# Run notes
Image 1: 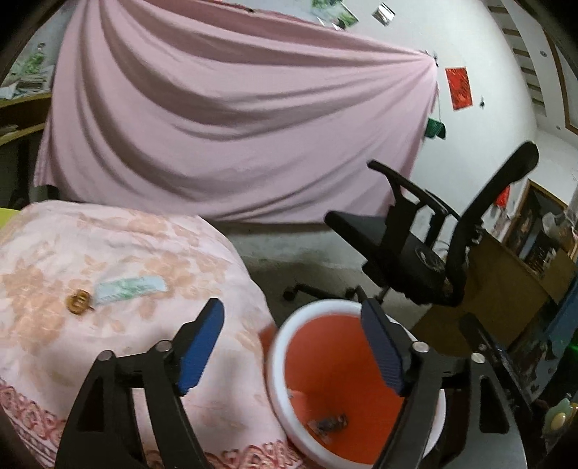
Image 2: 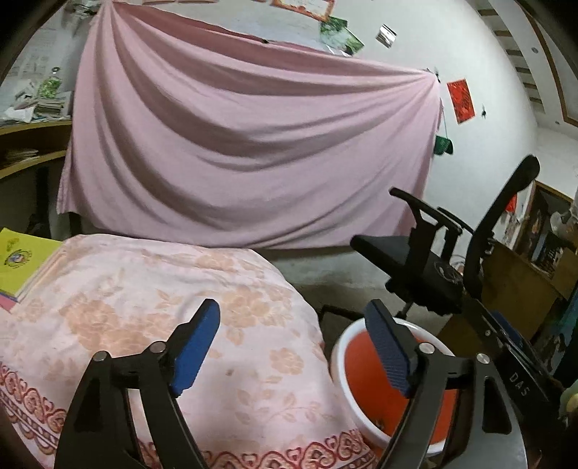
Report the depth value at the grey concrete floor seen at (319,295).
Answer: 125.8 centimetres
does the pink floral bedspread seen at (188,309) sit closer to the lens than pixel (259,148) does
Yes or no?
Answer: Yes
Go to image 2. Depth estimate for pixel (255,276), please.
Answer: 29.7 centimetres
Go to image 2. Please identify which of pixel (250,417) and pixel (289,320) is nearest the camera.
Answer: Pixel (250,417)
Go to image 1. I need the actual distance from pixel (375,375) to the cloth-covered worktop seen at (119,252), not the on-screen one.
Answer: 44.0 centimetres
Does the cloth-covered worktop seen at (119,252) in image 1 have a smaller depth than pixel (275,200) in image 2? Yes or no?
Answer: Yes
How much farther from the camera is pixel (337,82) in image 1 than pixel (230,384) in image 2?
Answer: 60.9 centimetres
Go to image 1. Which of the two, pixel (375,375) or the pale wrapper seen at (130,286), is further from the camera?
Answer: Pixel (375,375)
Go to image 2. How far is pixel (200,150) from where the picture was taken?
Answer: 78.5 centimetres
